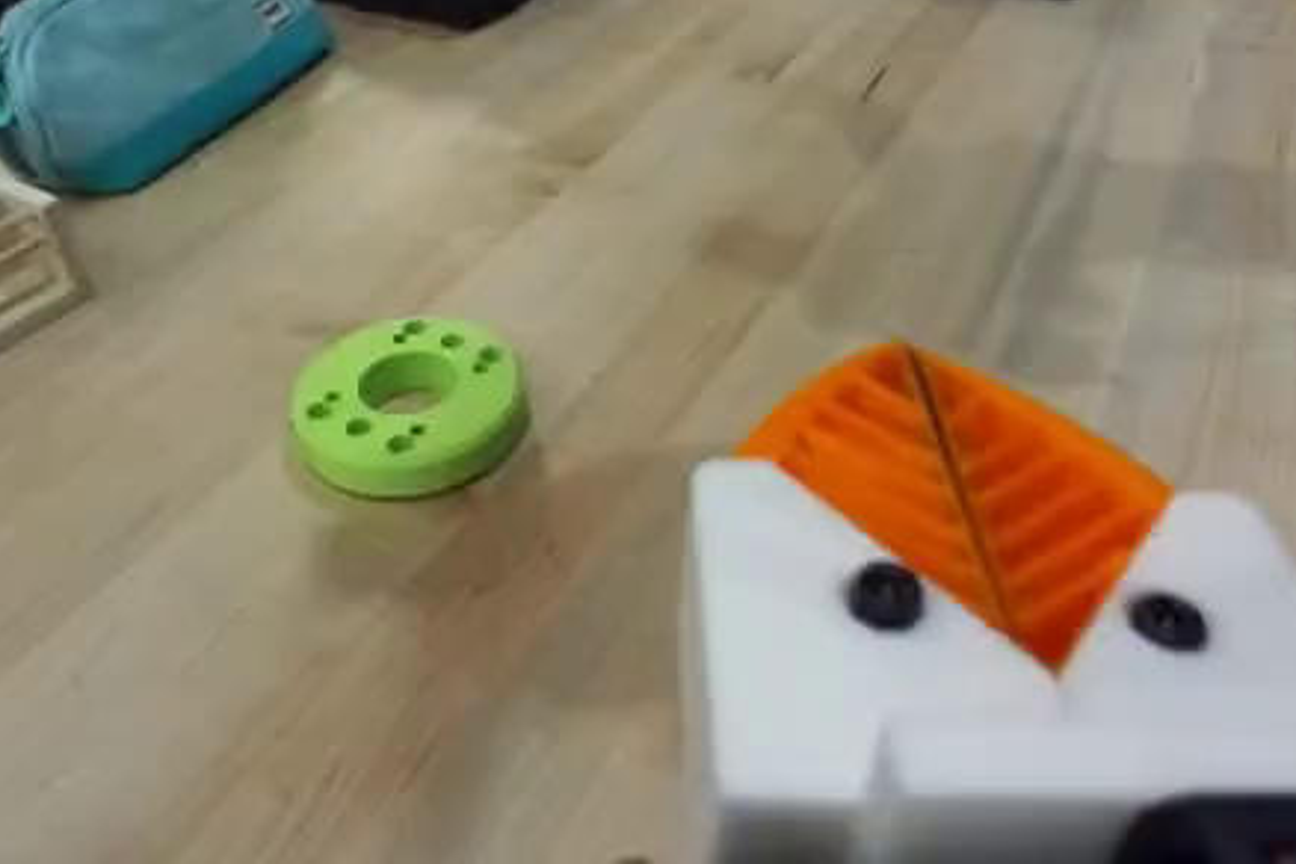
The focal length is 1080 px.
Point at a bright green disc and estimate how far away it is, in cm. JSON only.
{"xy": [406, 395], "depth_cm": 43.6}
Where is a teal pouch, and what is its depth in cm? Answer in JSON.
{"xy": [131, 60], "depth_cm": 57.1}
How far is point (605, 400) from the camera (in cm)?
43.7
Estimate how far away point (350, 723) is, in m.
0.324
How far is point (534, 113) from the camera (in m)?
0.640
